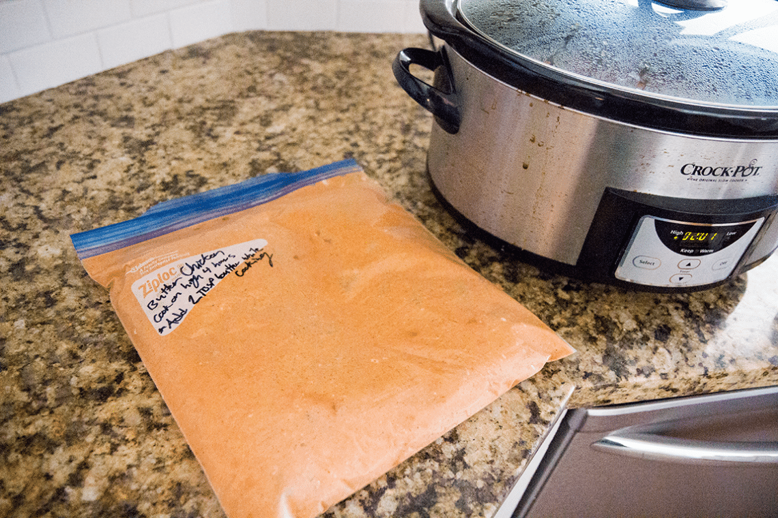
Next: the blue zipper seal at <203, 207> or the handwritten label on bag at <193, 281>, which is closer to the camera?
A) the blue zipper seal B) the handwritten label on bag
B) the handwritten label on bag
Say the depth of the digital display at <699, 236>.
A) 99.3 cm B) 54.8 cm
B) 54.8 cm
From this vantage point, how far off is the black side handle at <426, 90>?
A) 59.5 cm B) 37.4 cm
A) 59.5 cm
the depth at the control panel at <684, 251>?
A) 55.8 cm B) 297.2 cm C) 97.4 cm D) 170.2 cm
A) 55.8 cm
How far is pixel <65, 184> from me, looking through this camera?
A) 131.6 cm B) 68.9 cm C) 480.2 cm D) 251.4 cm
B) 68.9 cm
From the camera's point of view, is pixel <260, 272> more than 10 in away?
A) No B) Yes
B) Yes
